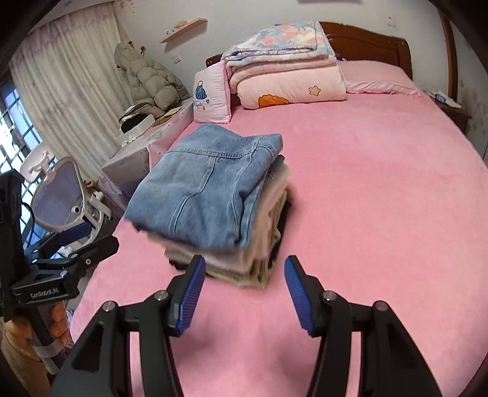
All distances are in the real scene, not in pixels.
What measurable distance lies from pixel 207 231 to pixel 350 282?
300mm

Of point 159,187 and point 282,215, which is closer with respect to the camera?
point 159,187

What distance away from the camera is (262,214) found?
0.321 metres

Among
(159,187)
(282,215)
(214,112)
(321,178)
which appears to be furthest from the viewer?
(214,112)

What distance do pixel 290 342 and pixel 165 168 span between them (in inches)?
16.01

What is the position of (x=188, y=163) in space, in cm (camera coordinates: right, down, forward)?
(-10.3, -8.7, 32.7)

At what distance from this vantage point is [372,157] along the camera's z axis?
509mm

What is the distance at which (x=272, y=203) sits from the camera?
1.182ft

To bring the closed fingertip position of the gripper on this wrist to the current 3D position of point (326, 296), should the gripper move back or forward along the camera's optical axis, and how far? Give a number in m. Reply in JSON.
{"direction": "back", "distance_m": 0.054}

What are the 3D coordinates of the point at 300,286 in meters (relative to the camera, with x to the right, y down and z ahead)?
(0.029, 0.040, 0.089)

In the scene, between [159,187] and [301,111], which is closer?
[159,187]

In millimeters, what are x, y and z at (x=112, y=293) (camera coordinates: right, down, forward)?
(-476, 295, 501)

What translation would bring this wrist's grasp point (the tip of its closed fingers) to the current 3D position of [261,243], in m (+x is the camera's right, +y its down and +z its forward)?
(0.028, 0.020, 0.195)

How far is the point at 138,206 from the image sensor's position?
0.936 feet

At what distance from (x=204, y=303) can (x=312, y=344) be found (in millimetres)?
256

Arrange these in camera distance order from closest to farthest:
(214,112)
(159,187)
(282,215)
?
(159,187), (282,215), (214,112)

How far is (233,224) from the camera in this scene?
0.241 m

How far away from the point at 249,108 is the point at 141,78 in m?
1.022

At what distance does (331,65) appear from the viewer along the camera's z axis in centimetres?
69.7

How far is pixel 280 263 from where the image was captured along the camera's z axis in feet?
1.337

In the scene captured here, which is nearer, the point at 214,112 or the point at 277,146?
the point at 277,146

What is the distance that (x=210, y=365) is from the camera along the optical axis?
29.0 centimetres

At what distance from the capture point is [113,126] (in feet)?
4.311

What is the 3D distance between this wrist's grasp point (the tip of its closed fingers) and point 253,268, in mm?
234

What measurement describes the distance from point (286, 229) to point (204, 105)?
981mm

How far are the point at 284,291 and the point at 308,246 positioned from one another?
11.6 cm

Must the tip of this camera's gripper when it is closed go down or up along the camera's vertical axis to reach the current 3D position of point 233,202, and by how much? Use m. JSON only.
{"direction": "up", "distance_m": 0.048}
